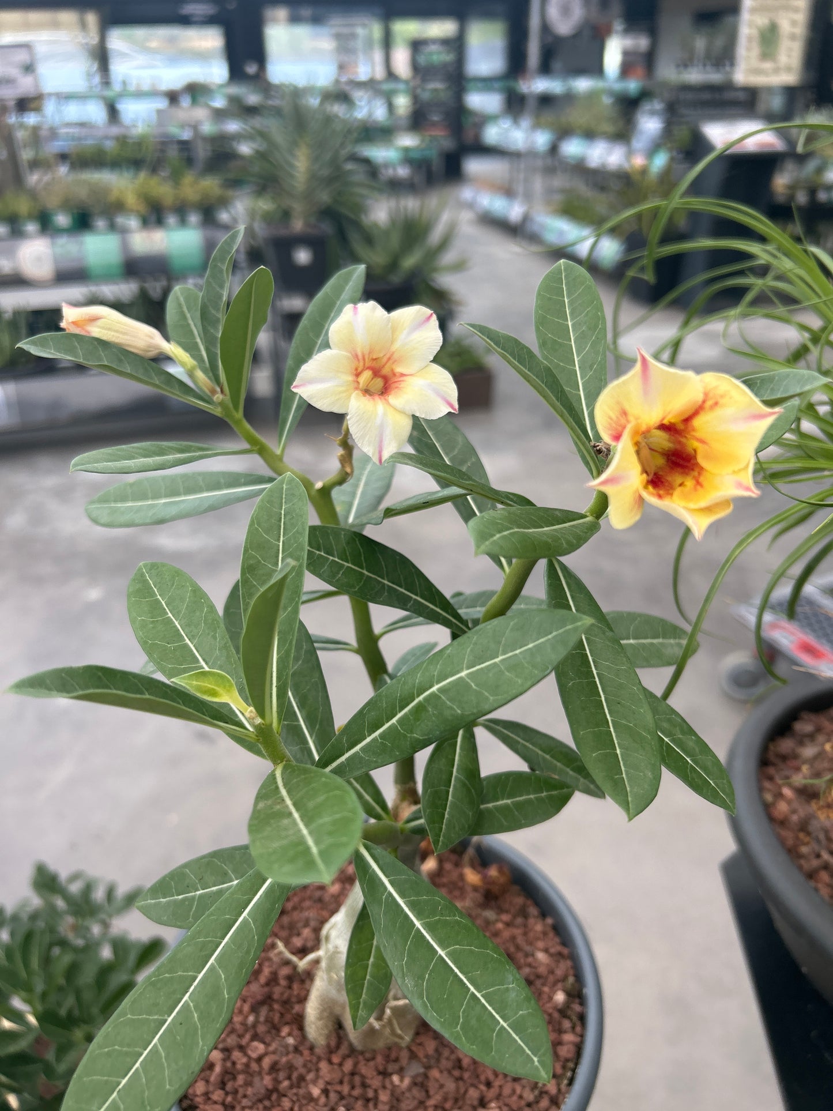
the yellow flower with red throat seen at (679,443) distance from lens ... 15.4 inches
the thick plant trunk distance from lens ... 22.8 inches
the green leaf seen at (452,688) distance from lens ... 16.7 inches
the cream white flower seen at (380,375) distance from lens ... 18.5 inches
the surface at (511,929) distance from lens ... 25.2 inches
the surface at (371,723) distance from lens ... 17.8 inches
